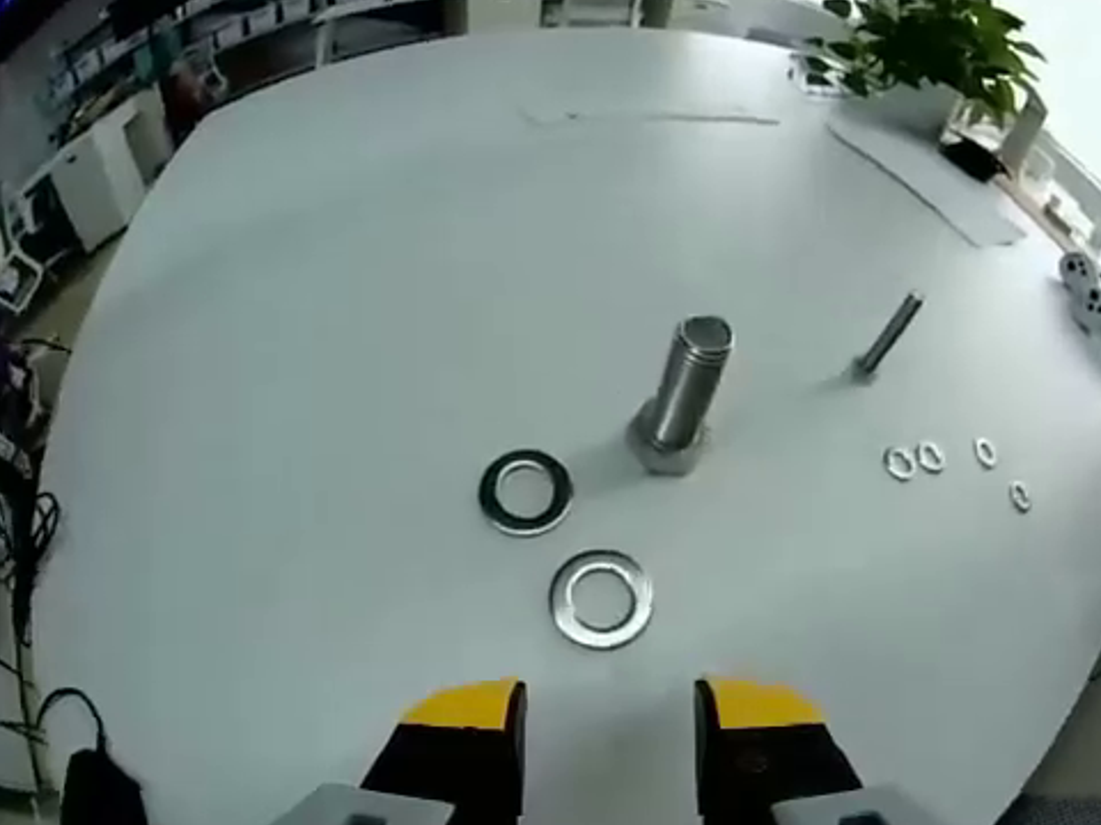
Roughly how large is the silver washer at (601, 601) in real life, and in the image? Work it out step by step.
True span ≈ 3.6 cm
Endpoints: (565, 564), (636, 636)
Span in the image = √((636 - 565)² + (636 - 564)²) = 101 px
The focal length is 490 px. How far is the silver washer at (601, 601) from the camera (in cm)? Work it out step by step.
Distance from the camera = focal length · true span / span in the image = 490 · 3.6 / 101 = 17.5 cm
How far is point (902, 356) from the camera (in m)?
0.251
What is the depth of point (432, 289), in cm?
23.7
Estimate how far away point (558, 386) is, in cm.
21.2
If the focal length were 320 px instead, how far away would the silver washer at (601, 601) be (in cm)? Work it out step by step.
Distance from the camera = focal length · true span / span in the image = 320 · 3.6 / 101 = 11.4 cm
